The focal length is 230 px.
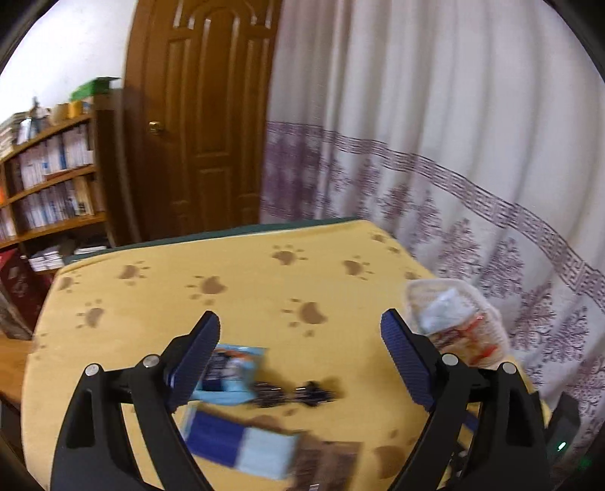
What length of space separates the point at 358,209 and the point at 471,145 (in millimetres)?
483

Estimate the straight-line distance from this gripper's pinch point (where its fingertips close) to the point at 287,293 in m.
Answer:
0.243

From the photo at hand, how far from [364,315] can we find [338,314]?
1.64 inches

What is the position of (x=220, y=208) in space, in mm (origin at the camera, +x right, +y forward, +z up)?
(-479, 1329, 247)

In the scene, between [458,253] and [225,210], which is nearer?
[458,253]

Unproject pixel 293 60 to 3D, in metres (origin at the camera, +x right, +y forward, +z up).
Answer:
(-0.029, 0.730, 0.782)

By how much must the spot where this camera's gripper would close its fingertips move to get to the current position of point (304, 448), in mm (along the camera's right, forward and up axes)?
(5, 42, -168)

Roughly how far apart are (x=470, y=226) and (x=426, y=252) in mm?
174

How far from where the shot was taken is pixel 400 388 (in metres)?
0.242

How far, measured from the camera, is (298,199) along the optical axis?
3.391 feet

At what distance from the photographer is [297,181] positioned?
39.01 inches

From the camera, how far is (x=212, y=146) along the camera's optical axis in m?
1.119

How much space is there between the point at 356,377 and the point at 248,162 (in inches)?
48.91

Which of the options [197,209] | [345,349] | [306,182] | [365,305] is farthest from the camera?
[197,209]

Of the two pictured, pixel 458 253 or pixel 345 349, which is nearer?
pixel 345 349

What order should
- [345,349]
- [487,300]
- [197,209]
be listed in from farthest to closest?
[197,209] > [487,300] > [345,349]

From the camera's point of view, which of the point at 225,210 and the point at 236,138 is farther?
the point at 225,210

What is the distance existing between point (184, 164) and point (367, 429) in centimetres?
133.9

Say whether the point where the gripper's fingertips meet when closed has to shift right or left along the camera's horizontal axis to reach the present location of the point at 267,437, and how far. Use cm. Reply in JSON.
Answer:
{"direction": "left", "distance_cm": 3.2}

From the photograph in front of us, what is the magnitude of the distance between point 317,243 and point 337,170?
0.357 m

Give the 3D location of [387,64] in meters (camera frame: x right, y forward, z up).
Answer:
(0.258, 0.490, 0.551)

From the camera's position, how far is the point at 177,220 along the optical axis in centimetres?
126.2

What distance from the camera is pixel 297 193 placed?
40.15 inches

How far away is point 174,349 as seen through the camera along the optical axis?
7.7cm

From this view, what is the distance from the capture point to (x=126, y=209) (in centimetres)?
105.6

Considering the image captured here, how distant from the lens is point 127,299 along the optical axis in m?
0.304

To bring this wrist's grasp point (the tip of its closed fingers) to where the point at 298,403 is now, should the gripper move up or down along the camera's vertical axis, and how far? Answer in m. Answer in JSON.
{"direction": "down", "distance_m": 0.143}
